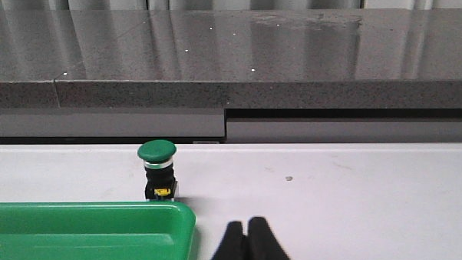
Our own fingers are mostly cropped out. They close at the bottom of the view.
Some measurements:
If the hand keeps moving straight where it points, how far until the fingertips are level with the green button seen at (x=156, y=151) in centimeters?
26
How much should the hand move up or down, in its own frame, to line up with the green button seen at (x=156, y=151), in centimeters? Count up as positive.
-7
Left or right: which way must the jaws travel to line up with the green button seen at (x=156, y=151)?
left
